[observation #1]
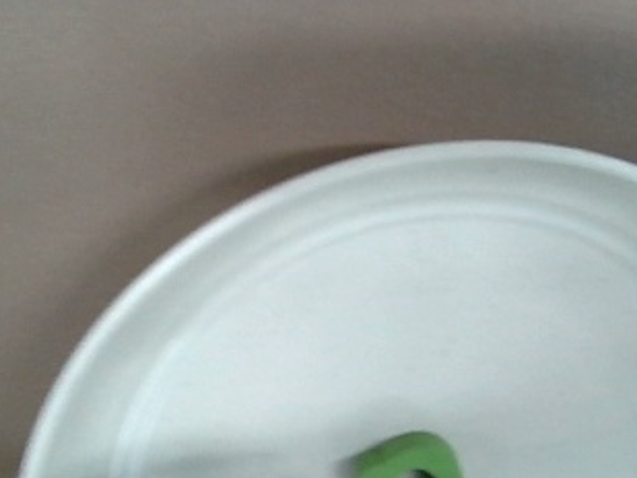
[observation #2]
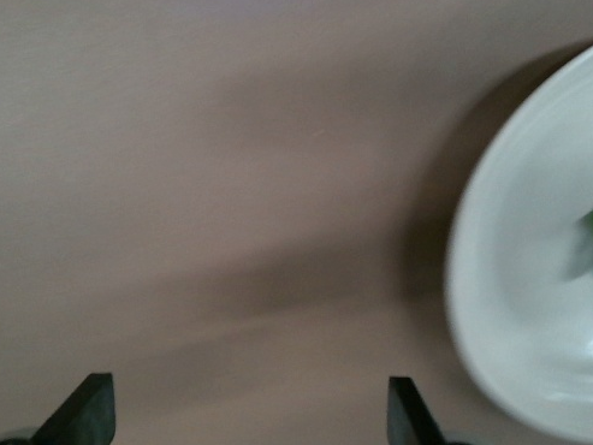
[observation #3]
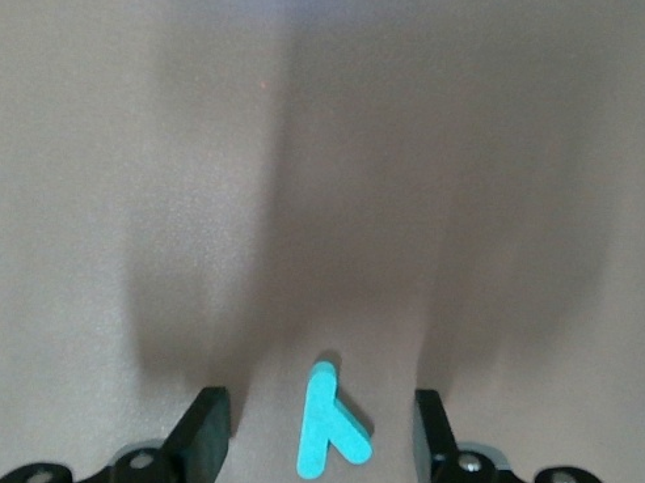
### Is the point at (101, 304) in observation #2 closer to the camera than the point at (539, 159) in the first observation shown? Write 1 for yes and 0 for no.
0

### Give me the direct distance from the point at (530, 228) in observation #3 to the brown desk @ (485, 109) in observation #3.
Around 4.0 centimetres.

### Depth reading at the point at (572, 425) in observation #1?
Around 19.5 centimetres.

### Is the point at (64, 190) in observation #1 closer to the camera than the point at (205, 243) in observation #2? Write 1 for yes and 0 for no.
1

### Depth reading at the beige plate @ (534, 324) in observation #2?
Around 22.9 centimetres.

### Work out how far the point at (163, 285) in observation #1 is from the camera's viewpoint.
Around 16.0 centimetres.

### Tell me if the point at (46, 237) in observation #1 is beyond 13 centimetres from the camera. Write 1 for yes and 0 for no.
1

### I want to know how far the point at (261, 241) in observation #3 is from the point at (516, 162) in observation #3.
Around 8.1 centimetres.

